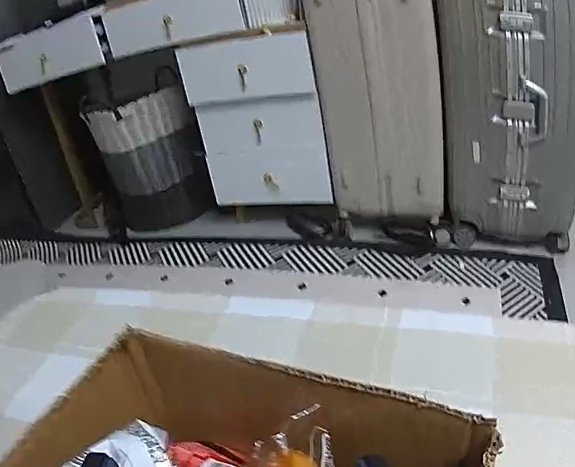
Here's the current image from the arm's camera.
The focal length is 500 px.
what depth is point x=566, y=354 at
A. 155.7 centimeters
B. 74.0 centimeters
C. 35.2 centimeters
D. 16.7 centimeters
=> C
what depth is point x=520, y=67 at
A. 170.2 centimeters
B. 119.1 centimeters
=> B
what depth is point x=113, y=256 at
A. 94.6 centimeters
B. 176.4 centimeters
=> B
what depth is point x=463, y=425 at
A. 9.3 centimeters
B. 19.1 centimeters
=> B
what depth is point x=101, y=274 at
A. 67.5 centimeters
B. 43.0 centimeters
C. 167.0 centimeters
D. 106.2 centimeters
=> C
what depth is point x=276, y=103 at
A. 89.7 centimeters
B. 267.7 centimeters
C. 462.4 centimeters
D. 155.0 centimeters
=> D
